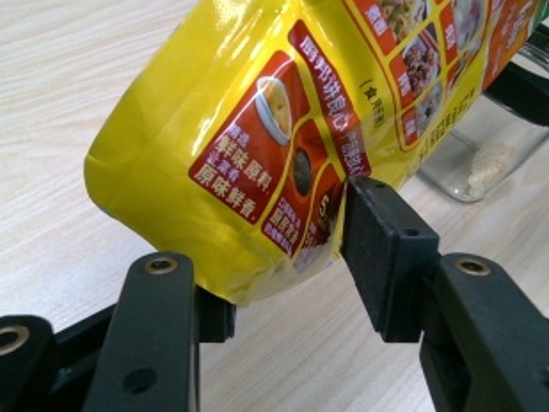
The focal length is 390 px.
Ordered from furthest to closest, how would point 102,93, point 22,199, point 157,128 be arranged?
point 102,93 > point 22,199 > point 157,128

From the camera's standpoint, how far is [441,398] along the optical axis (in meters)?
0.068

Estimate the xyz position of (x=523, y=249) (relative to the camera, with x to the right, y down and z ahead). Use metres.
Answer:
(0.147, 0.026, 0.230)

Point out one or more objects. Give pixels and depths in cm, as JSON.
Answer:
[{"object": "jar", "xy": [505, 128], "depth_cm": 20.1}]

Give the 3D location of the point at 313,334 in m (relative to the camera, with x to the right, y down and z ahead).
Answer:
(0.017, 0.057, 0.170)

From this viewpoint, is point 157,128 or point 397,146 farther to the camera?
point 397,146

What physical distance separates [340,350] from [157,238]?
4.55 inches

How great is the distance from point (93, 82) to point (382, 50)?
20.0cm

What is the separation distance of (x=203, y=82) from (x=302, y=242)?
47 mm

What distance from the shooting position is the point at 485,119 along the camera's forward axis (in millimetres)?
204

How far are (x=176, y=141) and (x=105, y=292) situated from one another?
11.2cm

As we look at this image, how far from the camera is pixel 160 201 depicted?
0.078 meters

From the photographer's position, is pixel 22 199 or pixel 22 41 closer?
pixel 22 199

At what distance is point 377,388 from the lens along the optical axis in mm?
162

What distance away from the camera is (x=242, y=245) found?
0.282 ft

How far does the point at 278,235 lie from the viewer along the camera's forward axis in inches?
3.63

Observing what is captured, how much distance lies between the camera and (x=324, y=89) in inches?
3.54

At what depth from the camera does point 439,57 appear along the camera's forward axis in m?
0.115
